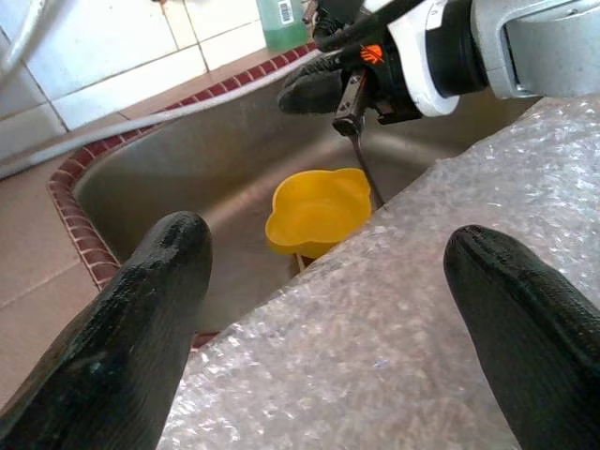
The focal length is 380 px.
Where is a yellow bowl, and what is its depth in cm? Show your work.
Position in the image: (320, 205)
Edges: (269, 216), (370, 211)
Span in the image = √((370 − 269)² + (216 − 211)²) = 101 px
Real span ≈ 11.1 cm
Distance from the camera = focal length × real span / span in the image = 380 × 11.1 / 101 = 41.8 cm
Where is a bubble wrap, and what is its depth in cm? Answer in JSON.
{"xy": [357, 358], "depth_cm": 11.6}
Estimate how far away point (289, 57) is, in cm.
50.1
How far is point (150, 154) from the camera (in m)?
0.413
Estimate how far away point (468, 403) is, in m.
0.102
